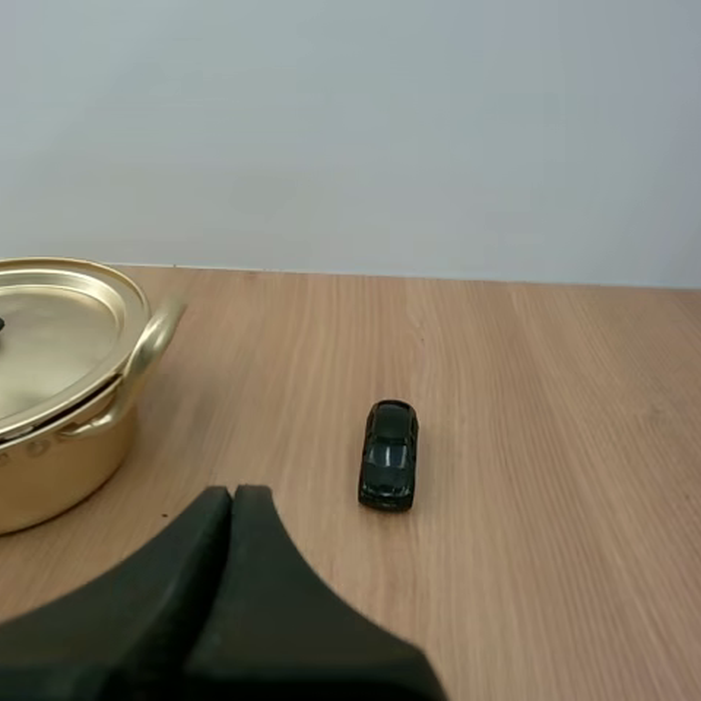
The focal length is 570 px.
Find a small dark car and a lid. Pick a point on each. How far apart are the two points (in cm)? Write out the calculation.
Small dark car: at (392, 430), depth ≈ 29.6 cm
Lid: at (22, 336), depth ≈ 27.6 cm
Difference in the image plane ≈ 19.0 cm
Depth difference = 29.6 - 27.6 = 2.0 cm
Straight-line distance = √(difference in the image plane² + depth difference²) = √(19.0² + 2.0²) = 19.1 cm
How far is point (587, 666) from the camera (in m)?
0.21
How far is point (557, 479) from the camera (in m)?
0.29
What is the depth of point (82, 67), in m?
0.42
